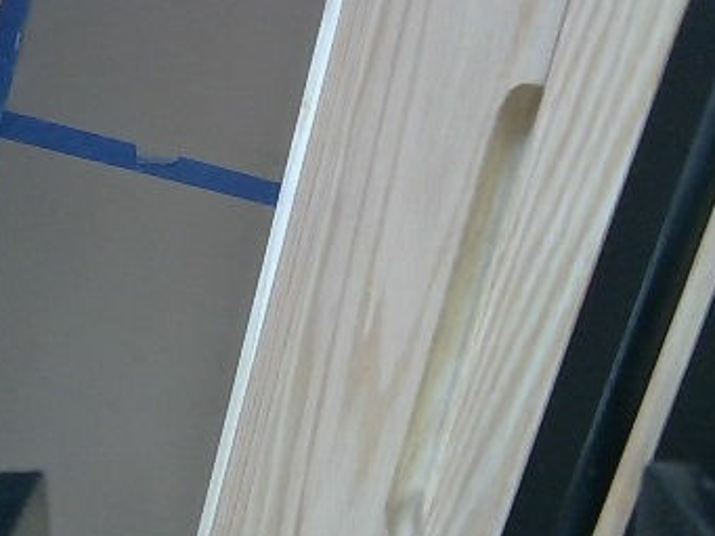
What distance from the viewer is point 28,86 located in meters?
0.334

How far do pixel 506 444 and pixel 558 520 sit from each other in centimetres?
7.2

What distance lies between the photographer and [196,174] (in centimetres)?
36.4

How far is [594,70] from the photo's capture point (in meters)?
0.209

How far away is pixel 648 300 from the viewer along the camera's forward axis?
0.135 m

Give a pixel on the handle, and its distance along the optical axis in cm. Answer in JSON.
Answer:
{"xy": [611, 432], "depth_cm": 13.9}

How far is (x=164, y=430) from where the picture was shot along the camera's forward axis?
0.383 metres

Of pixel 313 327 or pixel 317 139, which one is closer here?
pixel 313 327

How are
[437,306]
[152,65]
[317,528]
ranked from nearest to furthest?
[437,306]
[317,528]
[152,65]

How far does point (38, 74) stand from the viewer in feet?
1.098

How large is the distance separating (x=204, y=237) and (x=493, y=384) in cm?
17.7

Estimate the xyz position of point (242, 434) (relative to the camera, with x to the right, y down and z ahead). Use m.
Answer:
(-0.044, 0.063, 0.370)

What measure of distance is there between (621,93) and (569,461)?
0.289ft

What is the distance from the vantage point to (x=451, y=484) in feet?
0.755

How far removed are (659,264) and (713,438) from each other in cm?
3.2

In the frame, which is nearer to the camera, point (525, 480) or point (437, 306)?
point (525, 480)

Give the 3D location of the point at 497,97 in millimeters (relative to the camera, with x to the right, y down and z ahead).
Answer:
(34, -42, 246)

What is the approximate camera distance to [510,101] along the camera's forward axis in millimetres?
243
